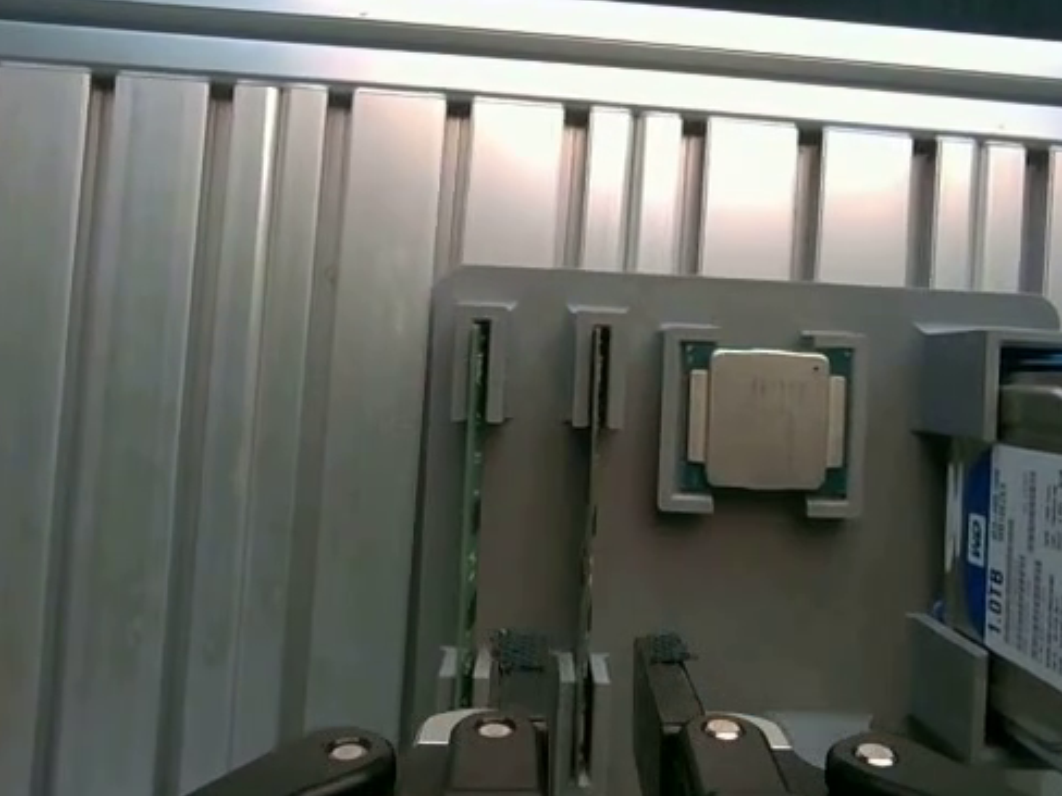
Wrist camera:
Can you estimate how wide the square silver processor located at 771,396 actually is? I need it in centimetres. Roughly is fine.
4 cm

